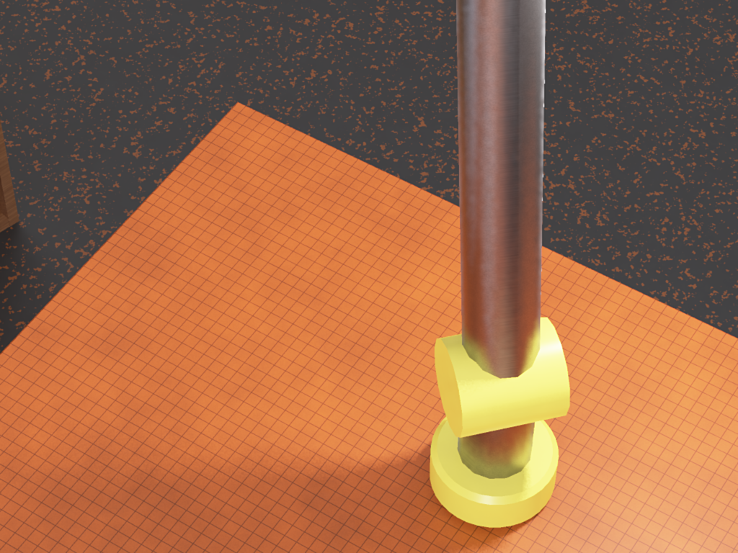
Question: Camera-to-point <161, 177> range, in metres? Tell me briefly.
Answer: Estimated at 2.57 m.

Question: Quick one: point <249, 119> or point <493, 445>, which is farther out from the camera? Answer in a sentence.
Answer: It would be point <249, 119>.

Question: Which is closer to the camera if you compare point <481, 391> and point <737, 115>? Answer in a sentence.
Answer: Point <481, 391> is closest.

